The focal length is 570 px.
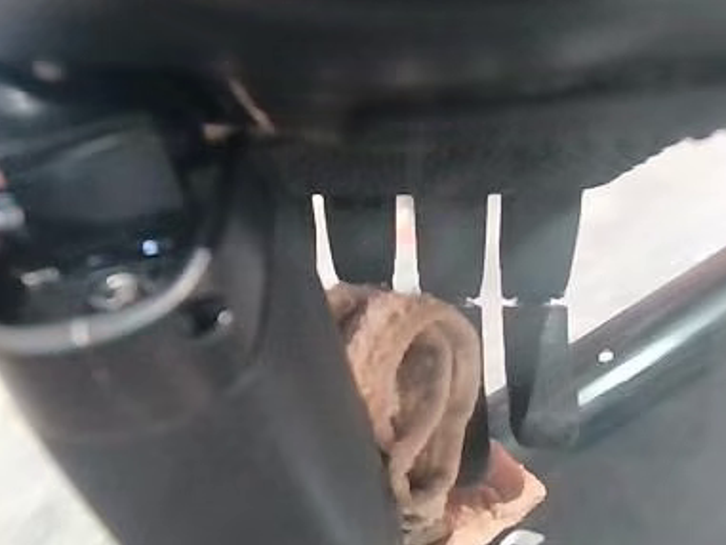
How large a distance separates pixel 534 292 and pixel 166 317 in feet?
0.249

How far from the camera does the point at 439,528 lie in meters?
0.100

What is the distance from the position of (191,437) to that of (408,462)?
0.041 metres

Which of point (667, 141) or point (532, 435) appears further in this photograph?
point (532, 435)

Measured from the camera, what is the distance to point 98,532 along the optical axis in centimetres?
23.0

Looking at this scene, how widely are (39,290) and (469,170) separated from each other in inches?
1.93

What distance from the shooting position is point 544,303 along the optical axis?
11.2 centimetres

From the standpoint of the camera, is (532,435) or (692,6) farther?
(532,435)

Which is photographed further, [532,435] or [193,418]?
[532,435]

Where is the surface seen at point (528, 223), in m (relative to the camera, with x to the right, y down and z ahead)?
(0.029, -0.009, 0.102)

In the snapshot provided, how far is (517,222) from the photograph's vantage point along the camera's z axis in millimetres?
102

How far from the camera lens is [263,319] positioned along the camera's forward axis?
0.060m

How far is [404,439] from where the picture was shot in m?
0.089

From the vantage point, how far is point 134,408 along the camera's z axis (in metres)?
0.057

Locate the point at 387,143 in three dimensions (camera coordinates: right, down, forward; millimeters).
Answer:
(3, -14, 64)

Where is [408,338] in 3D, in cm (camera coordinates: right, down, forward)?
(0.7, 1.0, 8.9)

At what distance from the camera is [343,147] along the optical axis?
0.065 m

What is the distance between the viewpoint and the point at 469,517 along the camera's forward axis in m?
0.105

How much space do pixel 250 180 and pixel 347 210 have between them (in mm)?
45

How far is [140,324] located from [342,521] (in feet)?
0.124
